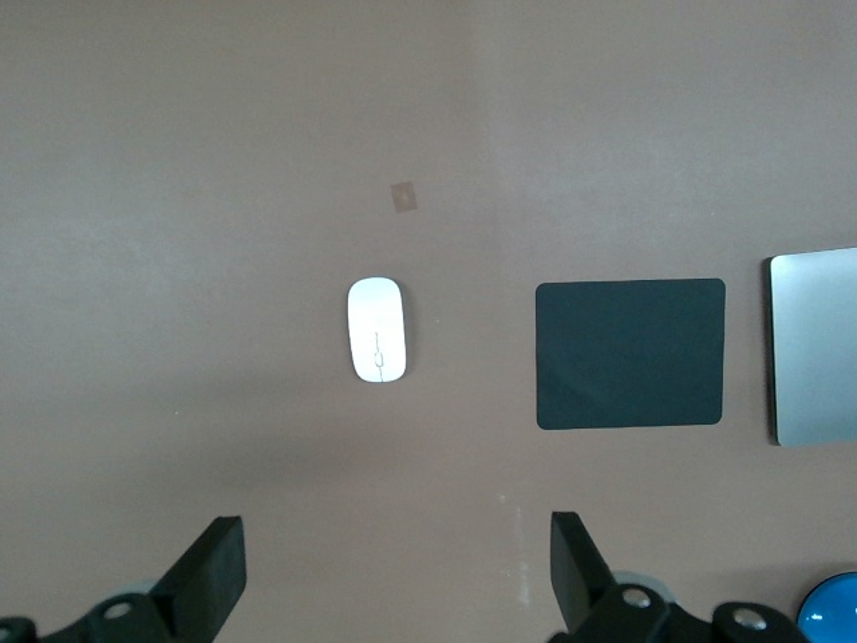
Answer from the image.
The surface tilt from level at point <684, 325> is 1 deg.
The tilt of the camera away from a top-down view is 6 deg.
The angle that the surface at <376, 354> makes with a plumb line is 89 deg.
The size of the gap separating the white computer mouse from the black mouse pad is 14.1 cm.
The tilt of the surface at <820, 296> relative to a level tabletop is 0 deg.
